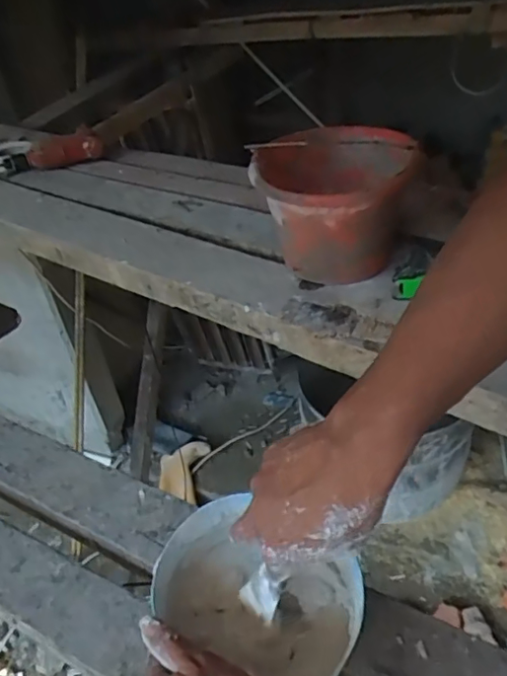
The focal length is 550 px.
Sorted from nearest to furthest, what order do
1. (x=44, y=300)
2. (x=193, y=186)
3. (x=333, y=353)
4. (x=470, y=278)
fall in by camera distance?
(x=470, y=278)
(x=333, y=353)
(x=193, y=186)
(x=44, y=300)

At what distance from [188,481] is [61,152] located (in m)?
1.962

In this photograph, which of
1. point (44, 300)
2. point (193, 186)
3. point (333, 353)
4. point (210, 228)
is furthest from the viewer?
point (44, 300)

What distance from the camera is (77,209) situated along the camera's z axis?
1.099m

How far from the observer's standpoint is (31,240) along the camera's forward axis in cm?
105.5

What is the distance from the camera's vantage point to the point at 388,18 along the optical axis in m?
1.767

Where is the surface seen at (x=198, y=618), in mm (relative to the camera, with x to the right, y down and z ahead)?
(-47, 240, 475)

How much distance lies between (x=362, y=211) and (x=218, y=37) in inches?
67.15

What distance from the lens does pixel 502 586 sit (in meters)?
2.279

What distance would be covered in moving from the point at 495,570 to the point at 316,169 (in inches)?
84.62

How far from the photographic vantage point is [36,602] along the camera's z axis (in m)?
0.498

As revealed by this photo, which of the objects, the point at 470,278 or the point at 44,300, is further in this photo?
the point at 44,300

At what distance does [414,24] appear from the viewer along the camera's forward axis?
5.934 feet

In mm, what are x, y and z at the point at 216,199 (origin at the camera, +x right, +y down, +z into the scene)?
(-71, -268, 1072)

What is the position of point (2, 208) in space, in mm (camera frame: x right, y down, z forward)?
(-504, -260, 1111)

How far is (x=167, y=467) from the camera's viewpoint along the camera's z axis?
2.819 m

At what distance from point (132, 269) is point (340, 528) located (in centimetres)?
67.0

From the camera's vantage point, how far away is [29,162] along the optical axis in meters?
1.239

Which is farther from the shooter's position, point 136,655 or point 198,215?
point 198,215

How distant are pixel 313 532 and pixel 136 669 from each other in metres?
0.235

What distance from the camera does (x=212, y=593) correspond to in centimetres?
48.1

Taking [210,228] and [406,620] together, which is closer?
[406,620]

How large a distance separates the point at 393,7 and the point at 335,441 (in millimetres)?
1831
